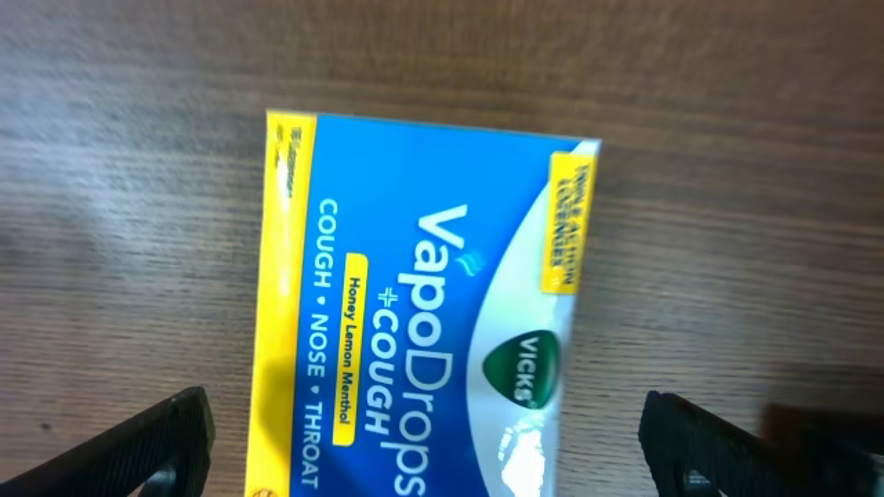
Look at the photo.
The forward offset of the box @ (413, 304) from the gripper's fingertips along the gripper's axis is 19 mm.
To aim directly at the box @ (413, 304), the end effector must shift, in its own camera frame, up.
The TCP must translate sideways to align with the box @ (413, 304), by 6 mm to the left.
